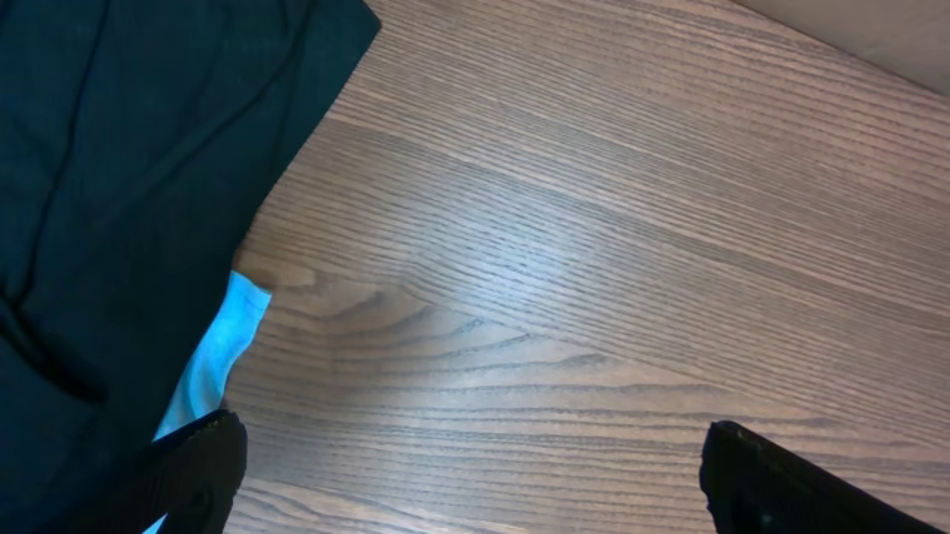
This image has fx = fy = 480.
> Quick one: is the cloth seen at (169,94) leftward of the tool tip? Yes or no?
yes
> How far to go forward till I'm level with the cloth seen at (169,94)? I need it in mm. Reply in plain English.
189 mm forward.
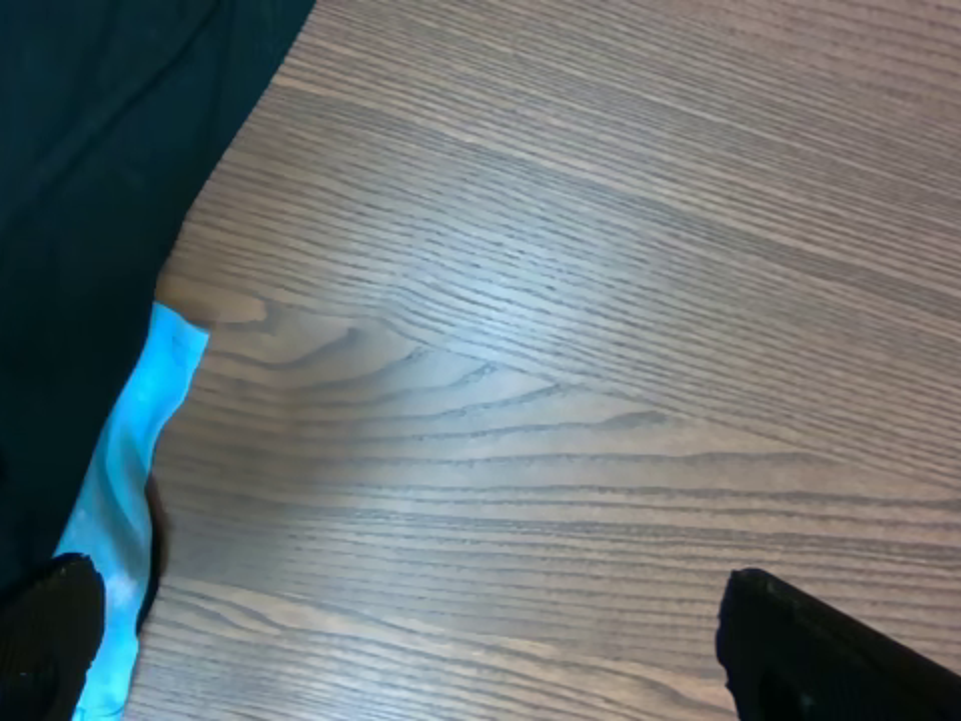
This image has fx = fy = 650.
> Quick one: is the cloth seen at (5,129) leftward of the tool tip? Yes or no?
yes
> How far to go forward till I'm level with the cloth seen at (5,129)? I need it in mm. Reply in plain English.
178 mm forward.
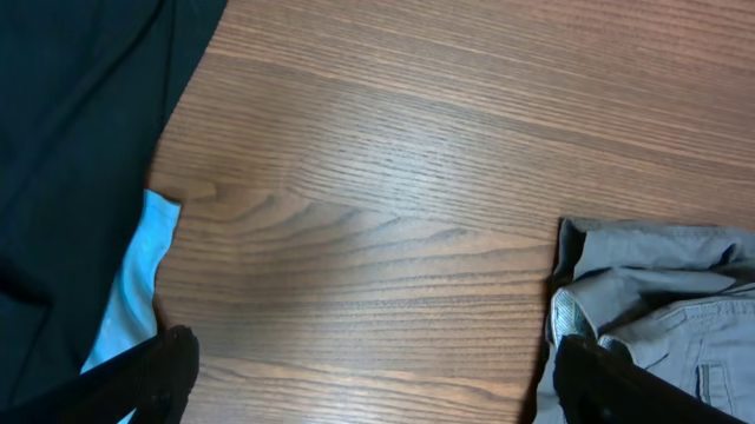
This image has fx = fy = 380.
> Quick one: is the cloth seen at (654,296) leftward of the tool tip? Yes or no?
no
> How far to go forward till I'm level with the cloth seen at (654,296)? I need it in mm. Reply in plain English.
176 mm forward.
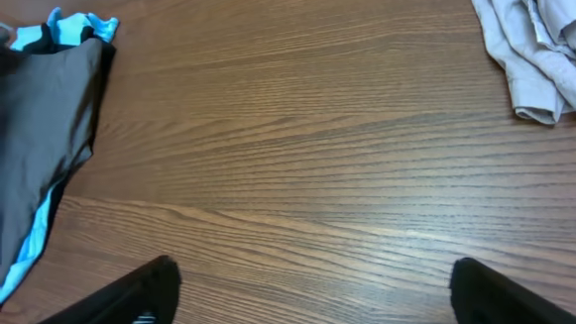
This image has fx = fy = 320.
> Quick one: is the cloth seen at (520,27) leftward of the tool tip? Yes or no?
no
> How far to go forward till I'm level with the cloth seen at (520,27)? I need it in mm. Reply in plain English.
254 mm forward.
